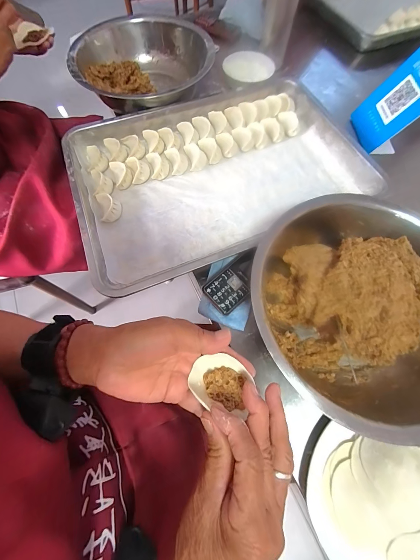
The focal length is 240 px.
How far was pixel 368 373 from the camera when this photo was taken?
1.120 ft

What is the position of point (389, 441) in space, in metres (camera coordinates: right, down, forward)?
(0.170, 0.150, 0.250)

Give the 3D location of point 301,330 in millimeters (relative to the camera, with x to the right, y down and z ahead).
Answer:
(132, 70, 362)

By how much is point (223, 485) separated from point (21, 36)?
747 millimetres

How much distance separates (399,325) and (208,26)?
2.750 feet

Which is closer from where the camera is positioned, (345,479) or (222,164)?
(345,479)

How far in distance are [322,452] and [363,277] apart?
0.21 metres

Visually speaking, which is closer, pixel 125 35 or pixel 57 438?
pixel 57 438

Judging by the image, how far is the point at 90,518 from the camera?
10.03 inches

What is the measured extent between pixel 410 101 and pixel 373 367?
17.86 inches

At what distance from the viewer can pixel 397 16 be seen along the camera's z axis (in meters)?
0.59

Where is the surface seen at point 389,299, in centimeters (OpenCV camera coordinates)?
(20.7, 2.0, 28.8)

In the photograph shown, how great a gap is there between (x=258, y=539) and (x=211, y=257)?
0.26 meters

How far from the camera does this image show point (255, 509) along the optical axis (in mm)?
179

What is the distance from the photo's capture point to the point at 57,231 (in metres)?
0.47

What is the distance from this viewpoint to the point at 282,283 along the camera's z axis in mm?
362

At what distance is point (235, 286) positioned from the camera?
0.36 metres

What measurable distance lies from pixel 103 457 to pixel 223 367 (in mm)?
165

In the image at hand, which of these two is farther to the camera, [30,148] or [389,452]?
[30,148]

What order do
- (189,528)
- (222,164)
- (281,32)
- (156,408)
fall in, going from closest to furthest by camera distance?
(189,528) → (156,408) → (222,164) → (281,32)

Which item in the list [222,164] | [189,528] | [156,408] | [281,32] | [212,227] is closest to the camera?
[189,528]

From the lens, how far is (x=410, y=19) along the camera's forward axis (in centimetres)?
59.1

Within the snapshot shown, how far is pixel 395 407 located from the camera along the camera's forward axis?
0.947ft
